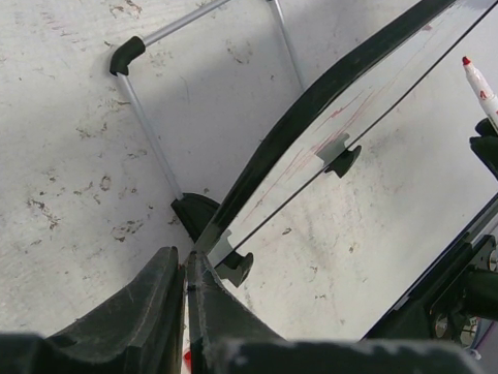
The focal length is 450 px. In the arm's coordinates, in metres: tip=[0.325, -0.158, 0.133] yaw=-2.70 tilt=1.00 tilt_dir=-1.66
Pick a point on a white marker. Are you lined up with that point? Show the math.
White marker: pixel (492, 105)
Where the gripper would land, going straight down: (52, 223)
Error right in the image ≈ 0.234 m
Error up in the image ≈ 0.073 m
Image right, in the arm's axes = (cos(yaw), sin(yaw)) = (cos(-2.70), sin(-2.70)) = (-0.904, -0.427)
Image up, in the arm's axes = (-sin(yaw), cos(yaw)) = (0.427, -0.904)
Move = error right × image right + error up × image up = 0.234 × (-0.904, -0.427) + 0.073 × (0.427, -0.904) = (-0.180, -0.166) m
New position = tip + move = (0.325, -0.158) + (-0.180, -0.166) = (0.145, -0.324) m
Length of the move = √((-0.180)² + (-0.166)²) = 0.245 m
Lined up (within 0.02 m)? 0.245 ≥ 0.02, so no
